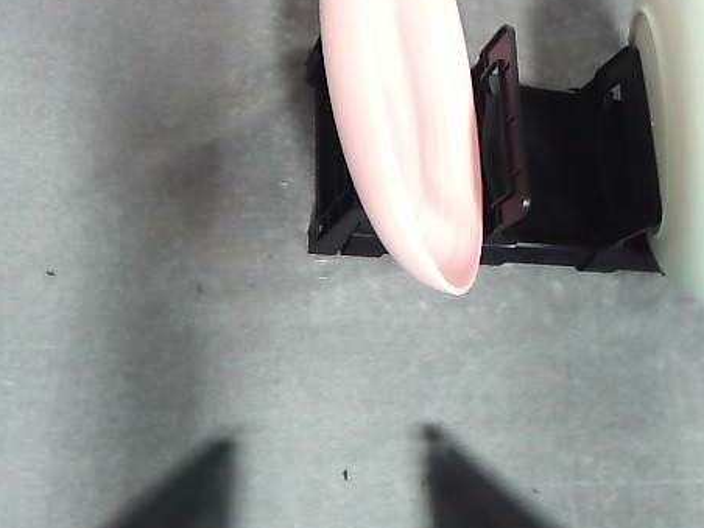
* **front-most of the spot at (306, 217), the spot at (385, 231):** The spot at (385, 231).
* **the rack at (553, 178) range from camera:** 45.0 centimetres.
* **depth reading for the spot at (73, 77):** 38.0 centimetres.
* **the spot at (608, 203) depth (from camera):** 43.3 centimetres.
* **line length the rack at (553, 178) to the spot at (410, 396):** 16.9 centimetres.
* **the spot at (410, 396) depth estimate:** 38.9 centimetres.
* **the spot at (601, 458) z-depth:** 41.3 centimetres.
